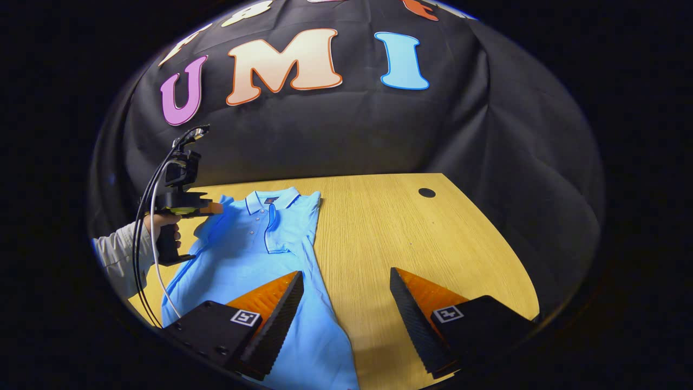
### Do you have the wooden counter in sight? (yes/no)
Yes

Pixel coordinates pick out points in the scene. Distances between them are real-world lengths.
### how far the spot at (254, 281) from the spot at (236, 187)
Roughly 45.5 centimeters.

### Along the viewing direction, how far away is the light blue polo shirt?
Estimated at 30.8 centimeters.

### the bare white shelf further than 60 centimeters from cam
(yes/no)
This photo doesn't show any bare white shelf.

### Let me know the depth of the spot at (444, 144).
Around 54.5 centimeters.

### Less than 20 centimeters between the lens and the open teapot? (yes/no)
I'd need a view that shows the open teapot, and this one doesn't.

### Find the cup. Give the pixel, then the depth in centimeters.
This photo doesn't show any cup.

